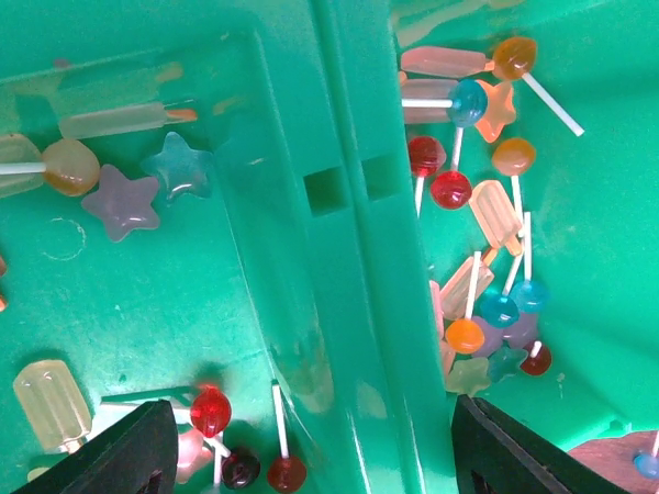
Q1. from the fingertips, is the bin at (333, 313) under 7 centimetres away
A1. yes

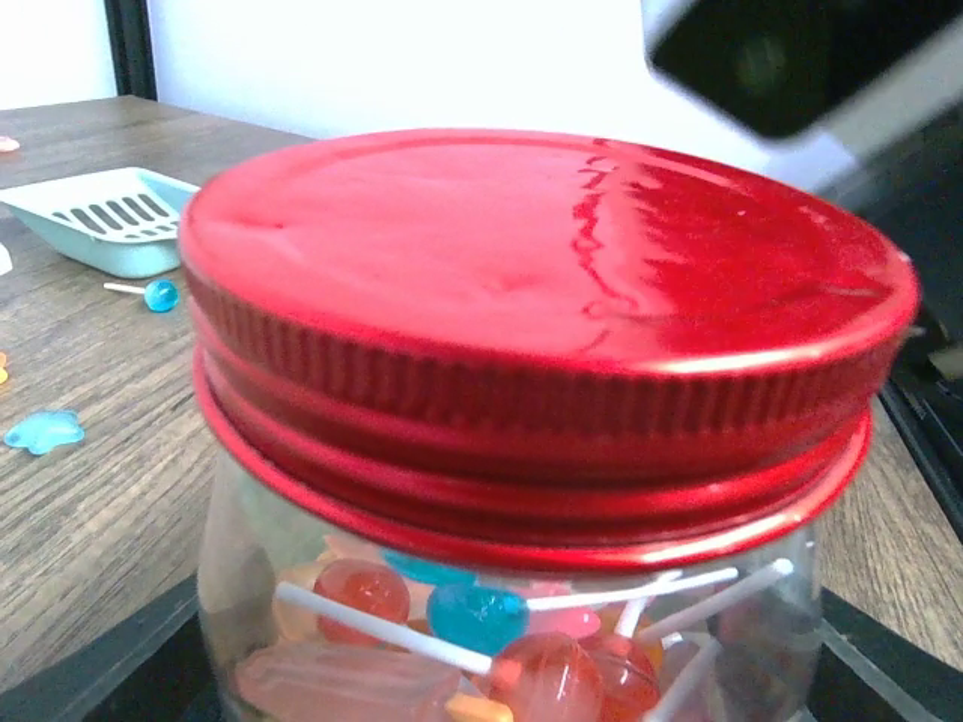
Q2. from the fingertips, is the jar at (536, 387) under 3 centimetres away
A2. no

